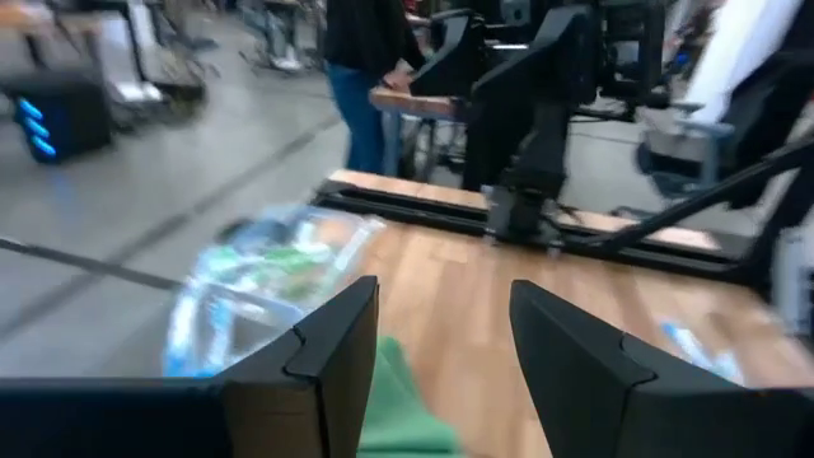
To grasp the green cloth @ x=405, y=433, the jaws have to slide left.
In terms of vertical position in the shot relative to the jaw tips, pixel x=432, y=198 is further up.
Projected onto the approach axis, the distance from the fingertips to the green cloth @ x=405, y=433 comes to 8 inches.
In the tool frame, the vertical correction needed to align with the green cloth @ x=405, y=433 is 10 inches down.
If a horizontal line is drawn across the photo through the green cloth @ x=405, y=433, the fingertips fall above it.
